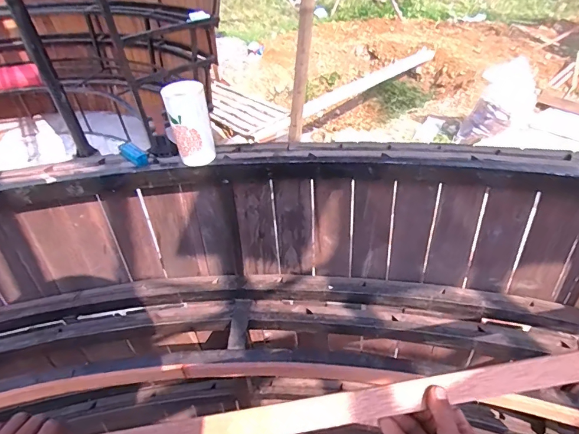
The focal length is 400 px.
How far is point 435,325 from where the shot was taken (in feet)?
2.63

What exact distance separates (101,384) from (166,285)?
229 mm

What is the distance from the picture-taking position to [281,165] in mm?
723

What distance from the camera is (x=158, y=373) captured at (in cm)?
78.6

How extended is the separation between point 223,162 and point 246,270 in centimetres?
27.3

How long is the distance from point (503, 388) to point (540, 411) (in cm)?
31.0

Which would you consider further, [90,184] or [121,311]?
[121,311]

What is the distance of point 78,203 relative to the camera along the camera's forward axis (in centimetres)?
78.9

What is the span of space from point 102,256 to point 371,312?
0.59 metres

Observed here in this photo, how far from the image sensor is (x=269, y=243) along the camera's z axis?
86.2cm

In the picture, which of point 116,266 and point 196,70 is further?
point 196,70

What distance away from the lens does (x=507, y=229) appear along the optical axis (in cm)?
73.6

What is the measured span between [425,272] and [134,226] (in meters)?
0.61

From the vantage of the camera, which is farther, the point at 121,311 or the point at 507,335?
the point at 121,311

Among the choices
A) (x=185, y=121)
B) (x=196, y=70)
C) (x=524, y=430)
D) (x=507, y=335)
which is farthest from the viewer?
(x=196, y=70)

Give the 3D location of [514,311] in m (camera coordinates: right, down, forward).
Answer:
(0.437, 0.183, 0.777)

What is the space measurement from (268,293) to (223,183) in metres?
0.27

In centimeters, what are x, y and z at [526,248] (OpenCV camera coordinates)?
(43.7, 5.8, 73.6)

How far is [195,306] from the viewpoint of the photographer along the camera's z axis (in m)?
0.89

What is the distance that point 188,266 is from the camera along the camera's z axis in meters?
0.90

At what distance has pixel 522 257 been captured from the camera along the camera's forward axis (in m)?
0.75

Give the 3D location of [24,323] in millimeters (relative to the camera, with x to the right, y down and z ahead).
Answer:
(-574, 231, 873)

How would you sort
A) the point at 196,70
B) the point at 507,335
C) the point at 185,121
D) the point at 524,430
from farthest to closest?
the point at 196,70 → the point at 524,430 → the point at 507,335 → the point at 185,121
